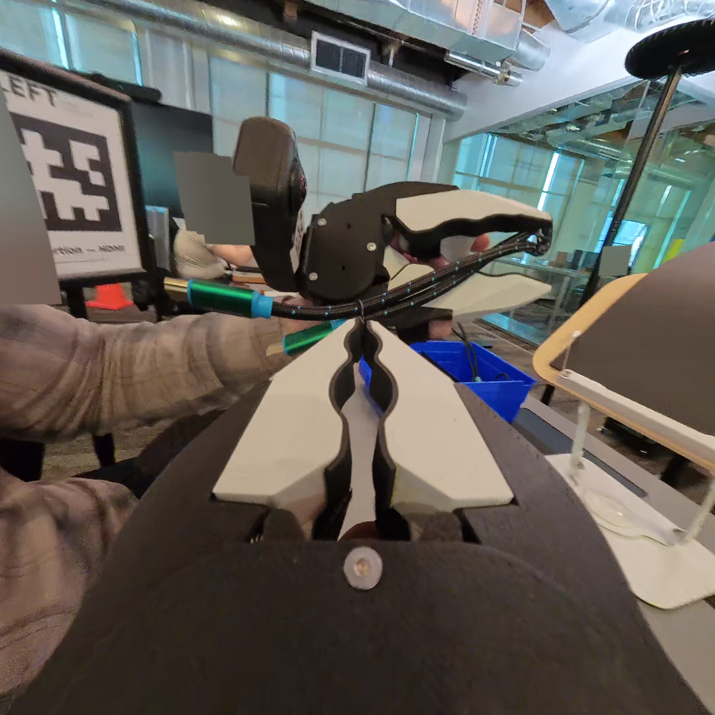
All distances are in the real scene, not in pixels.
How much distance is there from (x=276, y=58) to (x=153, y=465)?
480.1 centimetres

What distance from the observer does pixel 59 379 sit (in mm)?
297

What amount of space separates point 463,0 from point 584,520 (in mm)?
4129

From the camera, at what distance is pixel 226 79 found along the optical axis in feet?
13.245

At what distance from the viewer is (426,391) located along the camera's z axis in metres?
0.091

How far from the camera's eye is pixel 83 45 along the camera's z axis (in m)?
3.586

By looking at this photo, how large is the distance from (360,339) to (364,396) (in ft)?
1.815

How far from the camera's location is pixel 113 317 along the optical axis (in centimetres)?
293.4

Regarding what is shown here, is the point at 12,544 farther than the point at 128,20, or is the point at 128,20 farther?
the point at 128,20

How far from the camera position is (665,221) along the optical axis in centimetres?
437.4

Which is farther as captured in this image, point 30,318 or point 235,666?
point 30,318

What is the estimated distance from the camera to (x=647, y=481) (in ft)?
1.702

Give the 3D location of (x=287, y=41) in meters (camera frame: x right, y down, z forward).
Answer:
(-0.776, -3.532, 3.459)

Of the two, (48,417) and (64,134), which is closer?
(48,417)

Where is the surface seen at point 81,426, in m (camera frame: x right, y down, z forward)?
(-0.282, 0.071, 0.328)

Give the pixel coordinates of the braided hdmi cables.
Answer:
[417, 287]

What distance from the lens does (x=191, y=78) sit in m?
3.743

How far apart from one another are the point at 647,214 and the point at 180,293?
6.327 meters
